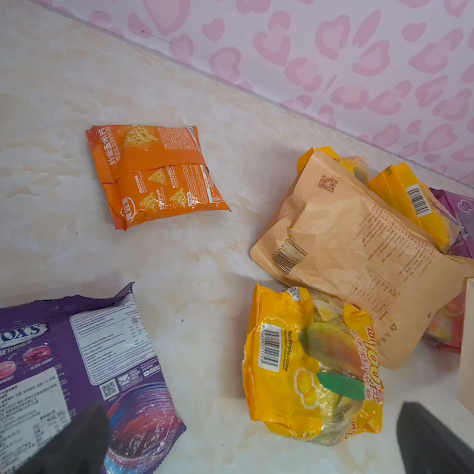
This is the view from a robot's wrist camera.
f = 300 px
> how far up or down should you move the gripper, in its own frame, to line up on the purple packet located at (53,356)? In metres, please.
down 0.096 m
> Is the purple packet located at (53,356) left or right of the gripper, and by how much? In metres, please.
left 0.158 m
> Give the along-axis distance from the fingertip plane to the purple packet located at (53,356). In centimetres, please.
about 12.2 cm
